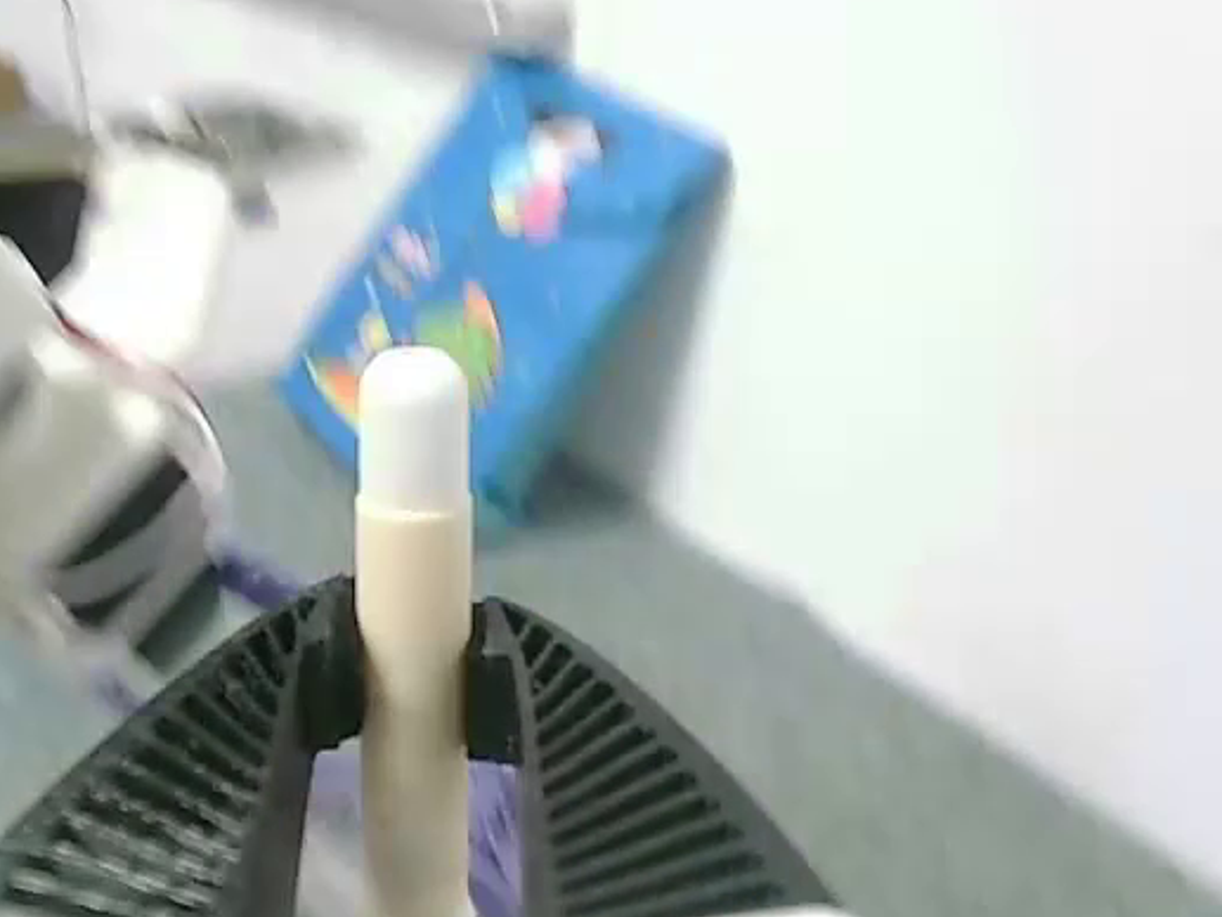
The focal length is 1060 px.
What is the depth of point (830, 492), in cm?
55.8
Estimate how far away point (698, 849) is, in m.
0.087
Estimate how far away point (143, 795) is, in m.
0.091
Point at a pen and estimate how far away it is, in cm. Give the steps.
Pixel: (414, 532)
Endpoints: (365, 664), (462, 663)
Apparent span = √((462 − 365)² + (664 − 663)²) = 97 px
True span ≈ 1.2 cm
Depth = focal length × true span ÷ apparent span = 1060 × 1.2 ÷ 97 = 13.1 cm
